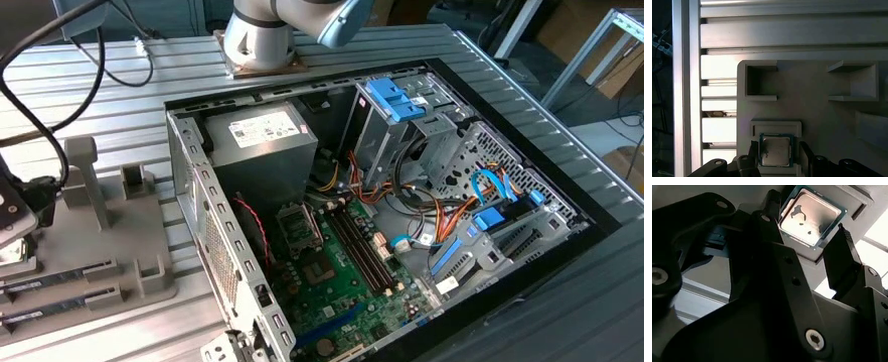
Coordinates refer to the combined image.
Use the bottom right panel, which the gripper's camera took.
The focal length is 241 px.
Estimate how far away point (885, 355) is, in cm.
6.9
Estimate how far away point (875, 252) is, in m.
0.196
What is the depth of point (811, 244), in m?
0.166
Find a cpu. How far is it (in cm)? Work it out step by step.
Pixel: (810, 216)
Edge pixels: (784, 203), (830, 231)
Apparent span = √((830 - 784)² + (231 - 203)²) = 54 px
True span ≈ 3.6 cm
Depth = focal length · true span / apparent span = 241 · 3.6 / 54 = 16.1 cm
